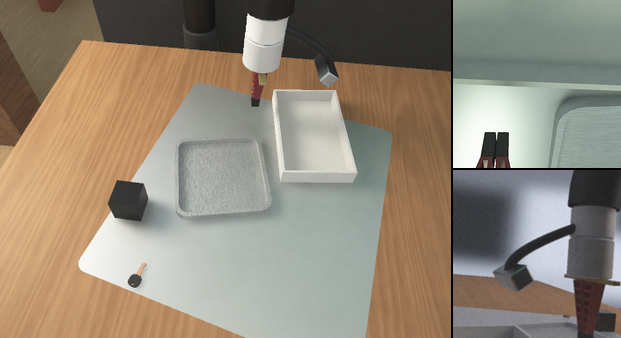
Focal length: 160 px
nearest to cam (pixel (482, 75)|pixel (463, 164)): Pixel (482, 75).
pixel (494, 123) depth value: 7 inches.
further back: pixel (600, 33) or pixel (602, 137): Pixel (602, 137).
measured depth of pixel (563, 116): 6 inches.
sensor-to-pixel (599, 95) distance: 7 inches.
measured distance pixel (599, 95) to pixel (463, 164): 8 inches.
